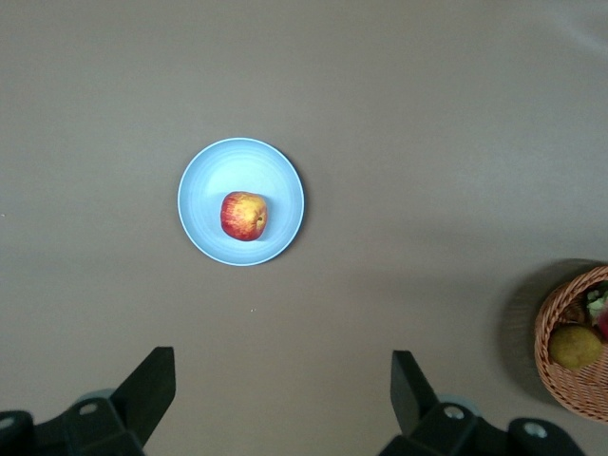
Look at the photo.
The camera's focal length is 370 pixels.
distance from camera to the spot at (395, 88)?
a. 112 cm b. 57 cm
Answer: b
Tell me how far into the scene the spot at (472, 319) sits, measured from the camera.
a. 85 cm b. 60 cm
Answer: b
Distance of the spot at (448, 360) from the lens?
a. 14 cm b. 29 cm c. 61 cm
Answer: c
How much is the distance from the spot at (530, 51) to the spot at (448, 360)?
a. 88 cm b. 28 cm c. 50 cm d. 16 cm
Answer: c
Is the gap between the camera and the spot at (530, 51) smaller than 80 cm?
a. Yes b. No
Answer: a
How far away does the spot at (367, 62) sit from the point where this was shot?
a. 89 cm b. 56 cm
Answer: b
